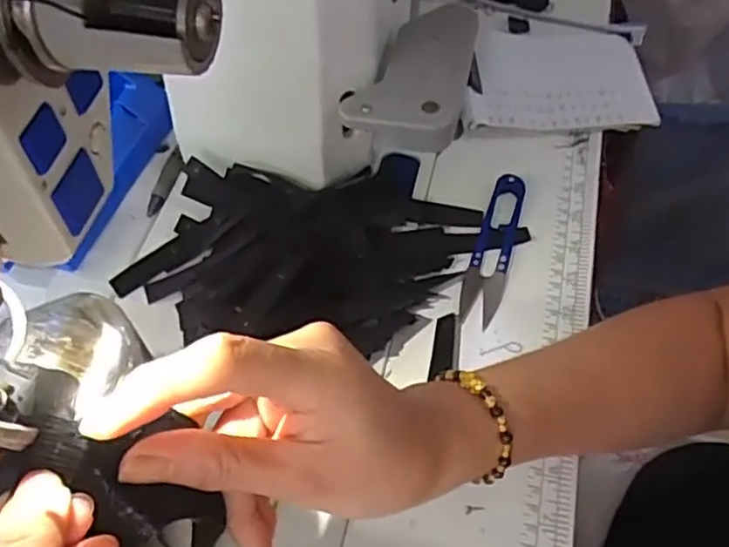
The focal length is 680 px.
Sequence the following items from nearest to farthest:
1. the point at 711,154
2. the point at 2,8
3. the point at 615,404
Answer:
the point at 2,8
the point at 615,404
the point at 711,154

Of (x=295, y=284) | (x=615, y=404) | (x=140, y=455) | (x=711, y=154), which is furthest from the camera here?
(x=711, y=154)

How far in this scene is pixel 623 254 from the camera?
0.914 meters

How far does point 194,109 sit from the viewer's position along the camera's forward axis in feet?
1.412

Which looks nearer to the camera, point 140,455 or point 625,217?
point 140,455

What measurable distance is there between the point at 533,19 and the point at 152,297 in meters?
0.386

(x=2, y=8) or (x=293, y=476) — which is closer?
(x=2, y=8)

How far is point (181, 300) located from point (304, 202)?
0.102 m

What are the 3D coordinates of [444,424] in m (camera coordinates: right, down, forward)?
(0.032, 0.060, 0.271)

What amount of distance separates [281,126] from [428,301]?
0.473ft

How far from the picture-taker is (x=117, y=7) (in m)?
0.111

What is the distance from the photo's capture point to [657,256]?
90.8cm

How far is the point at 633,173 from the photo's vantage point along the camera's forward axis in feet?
2.522

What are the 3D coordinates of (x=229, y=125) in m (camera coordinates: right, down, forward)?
(-0.086, -0.095, 0.433)

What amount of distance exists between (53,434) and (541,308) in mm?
301

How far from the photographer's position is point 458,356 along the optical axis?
418 mm

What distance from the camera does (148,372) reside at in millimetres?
201

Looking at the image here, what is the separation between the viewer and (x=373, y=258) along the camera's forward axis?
430 mm

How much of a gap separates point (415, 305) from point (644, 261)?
0.610 metres

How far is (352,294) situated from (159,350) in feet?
0.406

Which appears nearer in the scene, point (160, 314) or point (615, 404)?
point (615, 404)

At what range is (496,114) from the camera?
496 mm

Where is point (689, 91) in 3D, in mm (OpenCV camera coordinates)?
(374, -210, 780)
